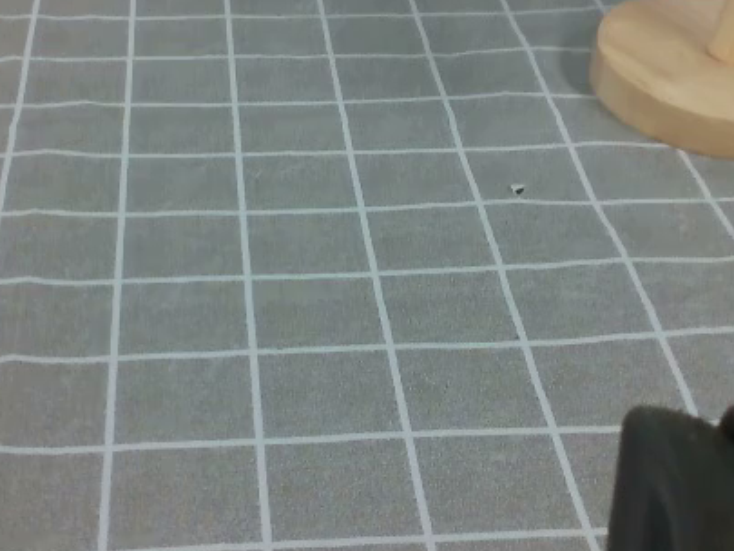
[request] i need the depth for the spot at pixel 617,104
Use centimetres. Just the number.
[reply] 51.7
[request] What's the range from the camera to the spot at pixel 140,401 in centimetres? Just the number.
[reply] 37.1
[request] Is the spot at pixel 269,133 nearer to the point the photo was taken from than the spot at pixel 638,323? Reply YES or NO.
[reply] NO
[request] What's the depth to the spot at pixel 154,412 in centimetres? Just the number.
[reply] 36.9
